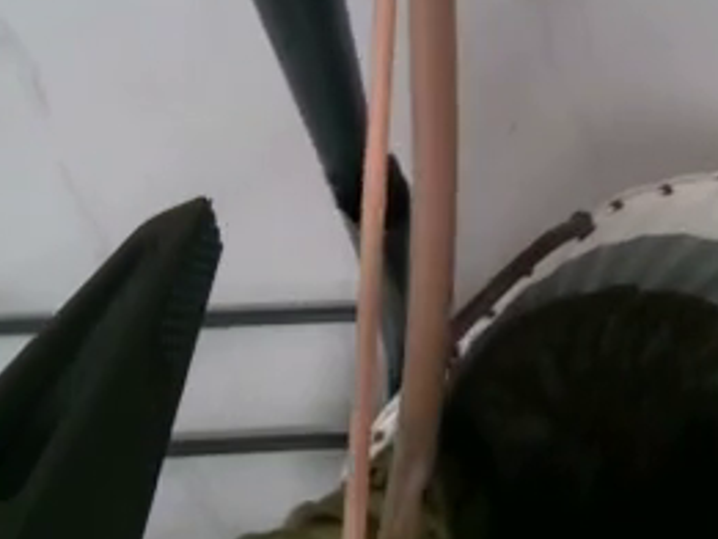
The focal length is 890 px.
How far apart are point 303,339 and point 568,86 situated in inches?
18.12

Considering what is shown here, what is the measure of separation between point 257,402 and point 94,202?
1.035 ft

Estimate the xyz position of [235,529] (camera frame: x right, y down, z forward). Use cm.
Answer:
(-13.5, 29.4, 104.4)

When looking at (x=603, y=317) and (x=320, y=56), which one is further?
(x=603, y=317)

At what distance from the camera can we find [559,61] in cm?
112.5

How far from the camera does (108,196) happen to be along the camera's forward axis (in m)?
1.130

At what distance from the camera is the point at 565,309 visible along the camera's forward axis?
92.8 centimetres

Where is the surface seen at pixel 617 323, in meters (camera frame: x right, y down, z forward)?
(0.287, 0.060, 0.960)

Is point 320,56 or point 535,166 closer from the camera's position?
point 320,56

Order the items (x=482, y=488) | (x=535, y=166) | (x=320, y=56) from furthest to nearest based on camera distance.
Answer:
(x=535, y=166) > (x=482, y=488) > (x=320, y=56)

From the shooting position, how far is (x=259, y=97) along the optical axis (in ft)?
3.740

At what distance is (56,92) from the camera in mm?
1159

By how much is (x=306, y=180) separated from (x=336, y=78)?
0.879 meters

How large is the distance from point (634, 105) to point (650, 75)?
0.048m

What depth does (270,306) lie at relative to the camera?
107.6 centimetres

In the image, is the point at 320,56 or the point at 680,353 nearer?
the point at 320,56

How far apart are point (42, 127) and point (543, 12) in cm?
64.4

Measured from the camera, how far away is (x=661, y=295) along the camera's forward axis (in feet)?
2.944

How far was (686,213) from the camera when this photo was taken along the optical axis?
0.667m

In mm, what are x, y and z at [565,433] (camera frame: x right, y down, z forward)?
(242, 191, 1021)

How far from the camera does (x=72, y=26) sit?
3.852 ft

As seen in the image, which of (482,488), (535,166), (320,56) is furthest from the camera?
(535,166)

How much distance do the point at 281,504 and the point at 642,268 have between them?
496mm
